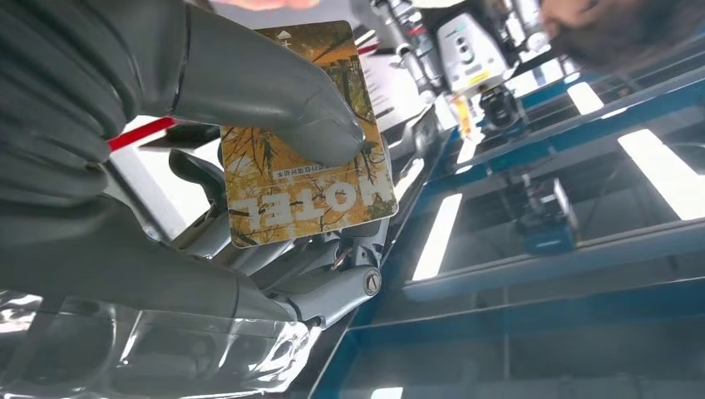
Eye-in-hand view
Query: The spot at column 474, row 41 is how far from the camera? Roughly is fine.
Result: Depth: 183 cm.
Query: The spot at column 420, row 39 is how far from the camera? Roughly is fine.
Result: Depth: 202 cm.
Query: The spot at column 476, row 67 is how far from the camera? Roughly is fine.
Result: Depth: 188 cm.
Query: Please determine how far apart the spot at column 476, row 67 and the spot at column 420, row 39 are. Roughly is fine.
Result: Best guess: 37 cm.
